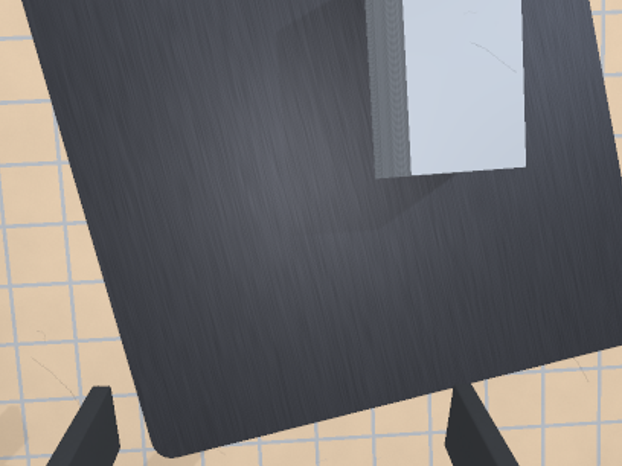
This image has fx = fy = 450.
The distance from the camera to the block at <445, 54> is 6.3 inches.
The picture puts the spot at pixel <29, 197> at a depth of 8.4 inches.
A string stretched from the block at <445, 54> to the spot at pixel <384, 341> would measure 5.5 inches.
